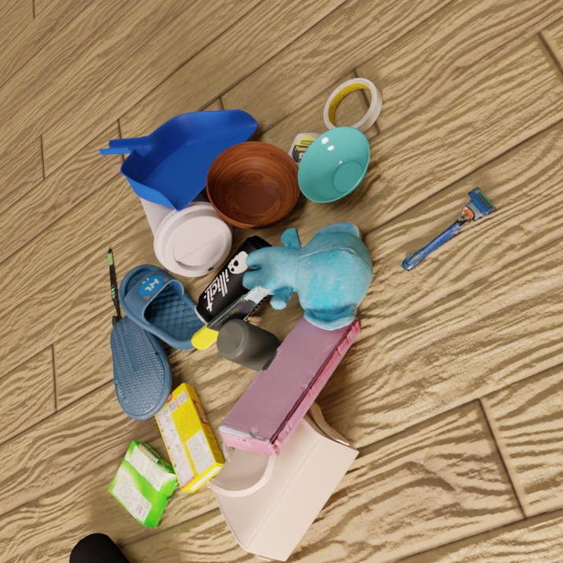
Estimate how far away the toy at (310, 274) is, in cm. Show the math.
Opposite edges: (243, 276), (373, 275)
Physical size across the view ≈ 18.2 cm
Apparent size = sqrt((373 - 243)^2 + (276 - 275)^2) = 130 px
Focal length ≈ 720 px
Distance = focal length * physical size / apparent size = 720 * 18.2 / 130 = 100.8 cm
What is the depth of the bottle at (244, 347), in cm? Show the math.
Opposite edges: (219, 331), (275, 355)
Physical size across the view ≈ 8.7 cm
Apparent size = sqrt((275 - 219)^2 + (355 - 331)^2) = 61 px
Distance = focal length * physical size / apparent size = 720 * 8.7 / 61 = 102.7 cm
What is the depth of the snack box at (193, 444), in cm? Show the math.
Opposite edges: (171, 392), (207, 482)
Physical size across the view ≈ 14.8 cm
Apparent size = sqrt((207 - 171)^2 + (482 - 392)^2) = 97 px
Distance = focal length * physical size / apparent size = 720 * 14.8 / 97 = 109.9 cm
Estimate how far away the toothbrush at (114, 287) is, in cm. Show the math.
Opposite edges: (110, 248), (114, 325)
Physical size across the view ≈ 14.5 cm
Apparent size = sqrt((114 - 110)^2 + (325 - 248)^2) = 77 px
Distance = focal length * physical size / apparent size = 720 * 14.5 / 77 = 135.6 cm
